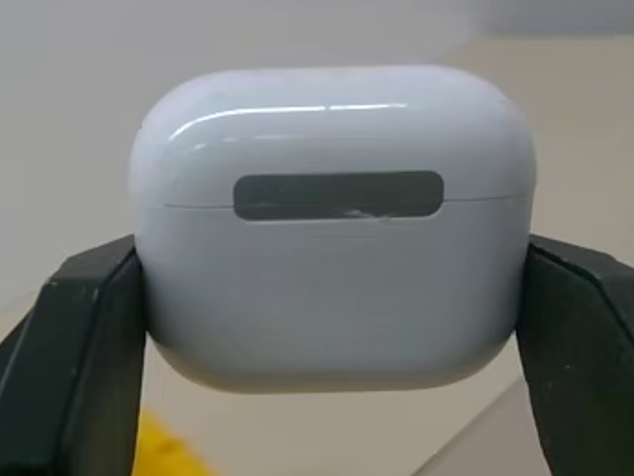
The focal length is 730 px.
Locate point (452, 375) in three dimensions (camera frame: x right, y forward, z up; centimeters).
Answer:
(1.7, 9.6, -1.8)

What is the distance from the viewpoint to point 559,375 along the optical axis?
0.086 metres

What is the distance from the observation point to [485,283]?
0.090 meters

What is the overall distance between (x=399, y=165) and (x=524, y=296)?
1.03 inches

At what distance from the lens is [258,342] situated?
0.297ft

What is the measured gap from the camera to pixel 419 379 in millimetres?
95

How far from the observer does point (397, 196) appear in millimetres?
85

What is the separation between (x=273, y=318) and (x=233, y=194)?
0.054ft

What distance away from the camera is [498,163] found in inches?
3.37

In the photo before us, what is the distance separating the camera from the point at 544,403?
0.089 m

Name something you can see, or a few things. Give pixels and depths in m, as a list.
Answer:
- white case (328, 227): 0.086 m

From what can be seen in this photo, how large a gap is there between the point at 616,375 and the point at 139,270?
0.055m

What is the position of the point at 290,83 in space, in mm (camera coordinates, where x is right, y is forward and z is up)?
(-3, 86, 18)

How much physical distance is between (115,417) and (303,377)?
2.6cm

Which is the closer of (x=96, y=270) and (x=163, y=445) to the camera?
(x=96, y=270)

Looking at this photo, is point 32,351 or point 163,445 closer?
point 32,351

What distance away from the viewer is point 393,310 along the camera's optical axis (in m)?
0.090
